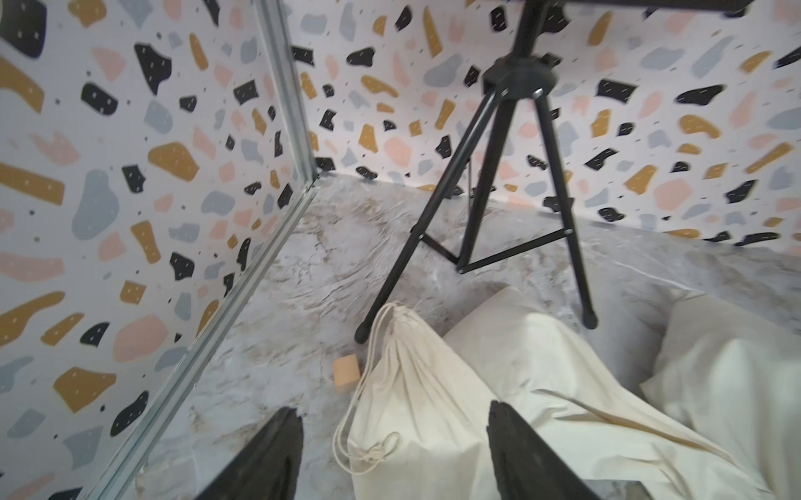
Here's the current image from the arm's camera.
### Report the distance the small wooden block at <346, 365> lies ahead of the fingertips along the gripper's heading. Give it in meters. No need to be exact. Number only.
0.18

### How far forward must the end effector still travel before its fingertips come level with the bag at <418, 445> in meters? No need to be exact. Number only.
0.11

### In the approach direction, what's the distance between the fingertips and the drawstring at <382, 448> in meters? No need to be exact. Number only.
0.10

